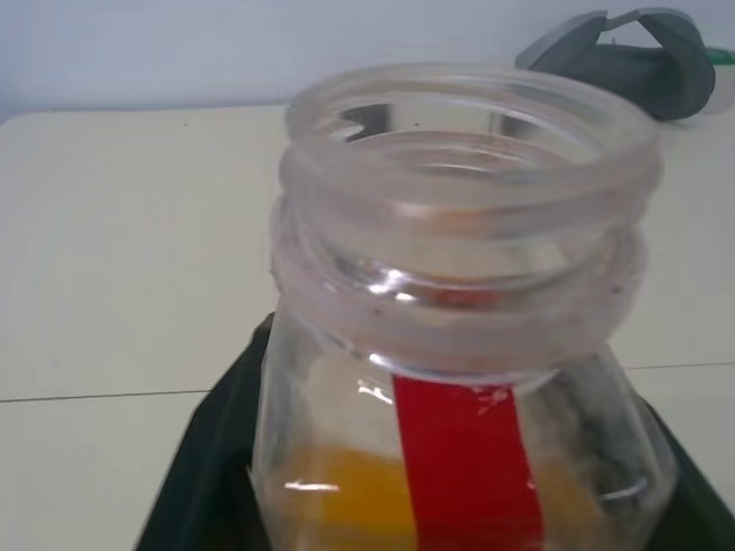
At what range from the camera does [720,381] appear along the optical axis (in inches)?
8.15

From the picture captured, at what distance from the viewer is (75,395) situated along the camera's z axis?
0.215 m

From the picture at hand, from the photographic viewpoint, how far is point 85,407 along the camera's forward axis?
0.209 meters

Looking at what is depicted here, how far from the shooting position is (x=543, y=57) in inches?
16.44

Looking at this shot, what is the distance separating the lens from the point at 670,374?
0.683 feet

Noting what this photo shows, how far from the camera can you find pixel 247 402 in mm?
68

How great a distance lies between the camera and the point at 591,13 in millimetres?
445

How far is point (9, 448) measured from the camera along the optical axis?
19.4 cm

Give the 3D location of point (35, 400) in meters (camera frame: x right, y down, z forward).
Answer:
(-0.157, 0.059, 0.213)

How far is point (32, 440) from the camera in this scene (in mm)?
197
